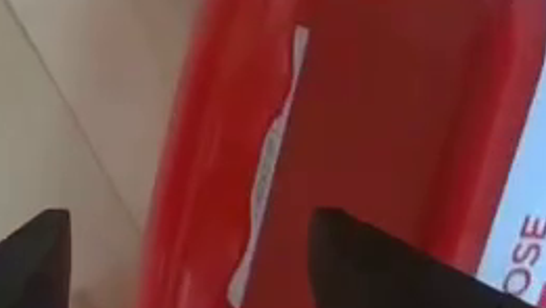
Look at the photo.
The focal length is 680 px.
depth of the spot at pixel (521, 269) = 13.1 cm.
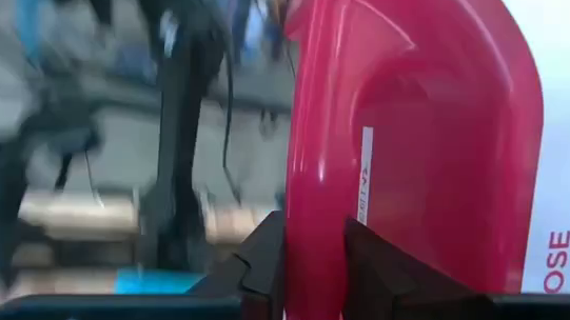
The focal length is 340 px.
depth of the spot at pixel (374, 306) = 6.8 cm.
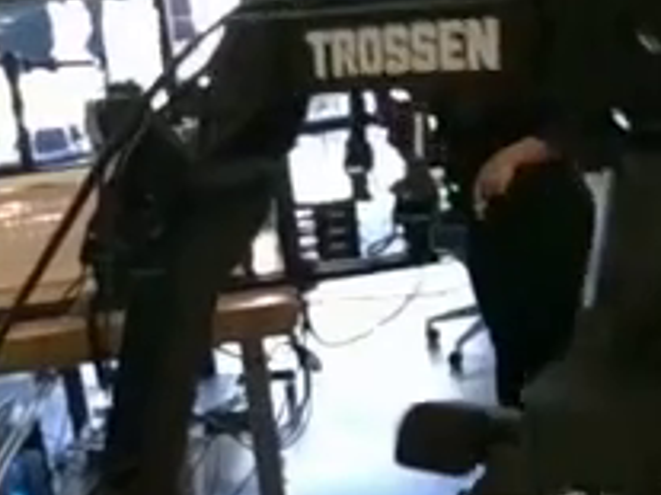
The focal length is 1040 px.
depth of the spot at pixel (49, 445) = 293.8 cm.
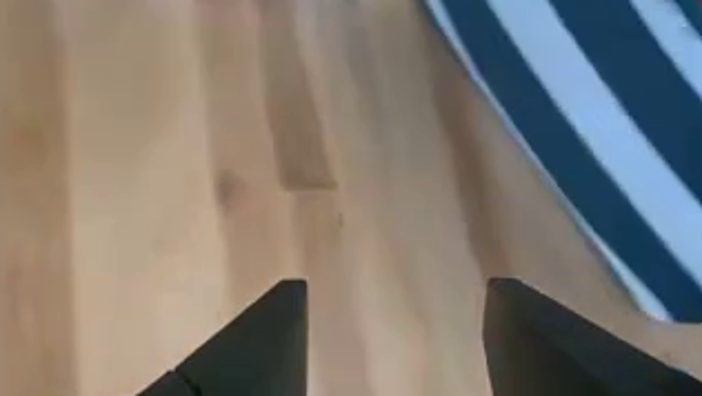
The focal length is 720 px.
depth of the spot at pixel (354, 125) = 51.7 cm.
